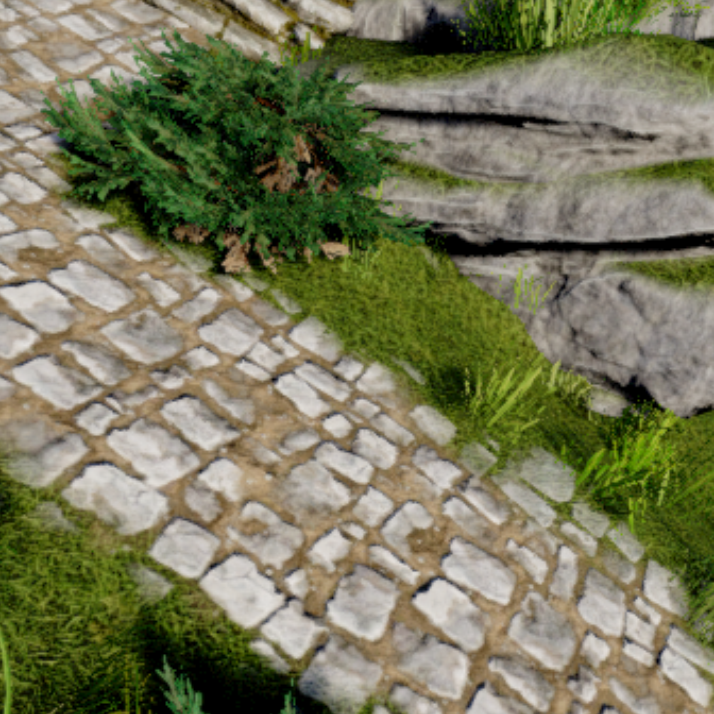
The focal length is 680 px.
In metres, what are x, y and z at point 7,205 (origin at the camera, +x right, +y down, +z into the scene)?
(-2.08, -0.87, 4.58)

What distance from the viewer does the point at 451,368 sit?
493 cm

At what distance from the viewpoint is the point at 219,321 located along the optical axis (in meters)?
4.43

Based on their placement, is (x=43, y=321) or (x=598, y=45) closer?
(x=43, y=321)

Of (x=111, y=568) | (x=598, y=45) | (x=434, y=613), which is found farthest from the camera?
(x=598, y=45)

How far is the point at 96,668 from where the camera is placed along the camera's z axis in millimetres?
2643

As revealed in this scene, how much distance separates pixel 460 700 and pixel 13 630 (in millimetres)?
1899

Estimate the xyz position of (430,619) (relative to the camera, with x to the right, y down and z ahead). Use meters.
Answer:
(0.37, 1.33, 3.26)

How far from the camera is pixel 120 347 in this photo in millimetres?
3987

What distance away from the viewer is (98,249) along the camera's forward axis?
4.55 m

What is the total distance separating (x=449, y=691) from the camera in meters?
2.99

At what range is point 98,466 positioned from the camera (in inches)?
132

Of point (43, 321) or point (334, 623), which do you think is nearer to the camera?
point (334, 623)

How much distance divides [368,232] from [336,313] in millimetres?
630

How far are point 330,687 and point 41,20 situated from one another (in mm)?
5823

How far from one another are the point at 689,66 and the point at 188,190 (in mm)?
3521

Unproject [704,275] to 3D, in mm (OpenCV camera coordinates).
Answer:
(2727, -625, 5168)

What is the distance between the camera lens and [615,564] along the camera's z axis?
396 centimetres

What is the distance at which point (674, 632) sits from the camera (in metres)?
3.70

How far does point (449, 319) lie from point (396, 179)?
1.14 m

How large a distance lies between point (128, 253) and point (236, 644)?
2.70 m

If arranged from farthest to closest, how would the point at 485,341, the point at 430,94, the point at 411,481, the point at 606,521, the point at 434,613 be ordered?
the point at 485,341
the point at 430,94
the point at 606,521
the point at 411,481
the point at 434,613

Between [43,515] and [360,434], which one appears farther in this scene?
[360,434]
